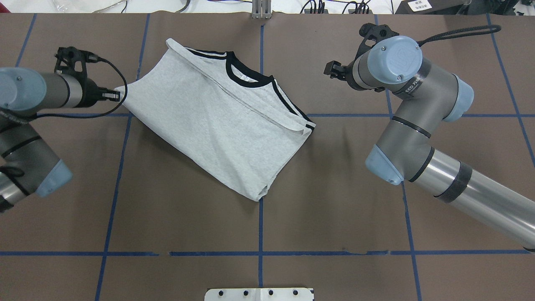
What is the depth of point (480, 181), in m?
0.49
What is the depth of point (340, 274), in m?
0.74
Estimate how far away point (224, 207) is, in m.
0.80
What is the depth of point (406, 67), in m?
0.47
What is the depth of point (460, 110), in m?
0.51
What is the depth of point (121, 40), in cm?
98.9
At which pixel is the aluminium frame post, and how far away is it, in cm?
(261, 9), 99.1 cm
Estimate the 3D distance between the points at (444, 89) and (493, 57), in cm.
69.9
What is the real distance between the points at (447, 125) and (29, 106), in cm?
104.6
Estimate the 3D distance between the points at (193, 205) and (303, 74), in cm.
53.3
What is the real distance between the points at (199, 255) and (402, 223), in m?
0.55
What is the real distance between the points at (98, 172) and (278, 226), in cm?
52.8
